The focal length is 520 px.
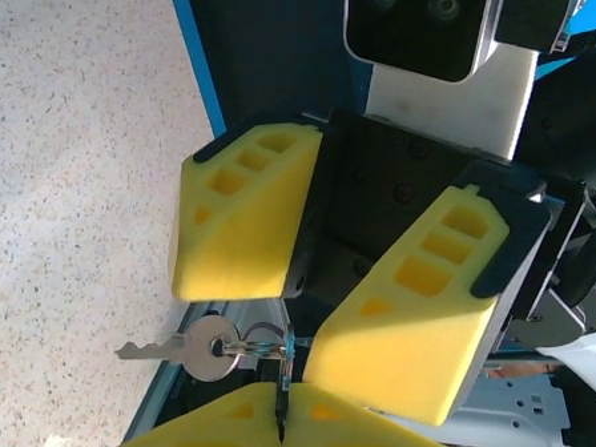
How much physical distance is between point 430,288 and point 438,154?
6.0 centimetres

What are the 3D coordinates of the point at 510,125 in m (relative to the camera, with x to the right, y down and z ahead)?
(0.062, -0.029, 0.154)

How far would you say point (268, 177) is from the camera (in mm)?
138

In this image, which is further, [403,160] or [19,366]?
[19,366]

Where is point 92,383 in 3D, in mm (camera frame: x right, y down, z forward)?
(-151, 118, 372)

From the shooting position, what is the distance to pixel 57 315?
34.3 centimetres

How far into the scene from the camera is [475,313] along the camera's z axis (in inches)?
4.04

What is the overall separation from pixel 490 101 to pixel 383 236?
0.052 metres

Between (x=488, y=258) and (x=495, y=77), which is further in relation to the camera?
(x=495, y=77)

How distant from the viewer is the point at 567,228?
156 mm

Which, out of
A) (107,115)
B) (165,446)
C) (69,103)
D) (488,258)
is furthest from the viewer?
(107,115)

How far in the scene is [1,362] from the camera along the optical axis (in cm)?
29.5

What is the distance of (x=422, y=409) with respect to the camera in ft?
0.362

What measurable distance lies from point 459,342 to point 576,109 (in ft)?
0.440

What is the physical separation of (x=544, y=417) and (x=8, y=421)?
15.17 inches

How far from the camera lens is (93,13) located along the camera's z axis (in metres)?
0.409

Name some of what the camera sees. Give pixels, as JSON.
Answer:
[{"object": "silvery key", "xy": [180, 350]}, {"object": "key ring", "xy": [265, 341]}]

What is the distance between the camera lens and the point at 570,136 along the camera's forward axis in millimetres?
199
